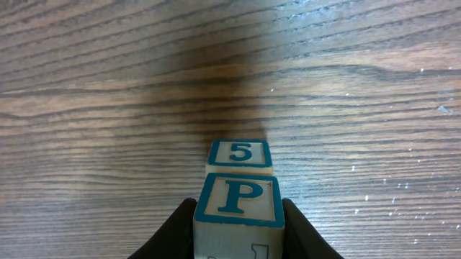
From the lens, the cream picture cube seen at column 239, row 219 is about eight centimetres away.
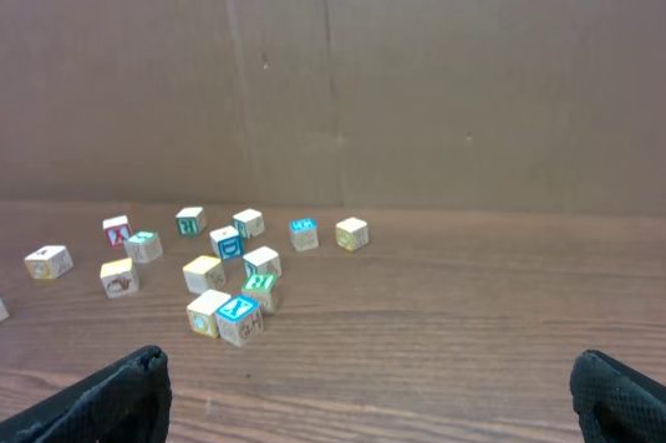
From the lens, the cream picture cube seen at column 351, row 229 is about fifty-one centimetres away.
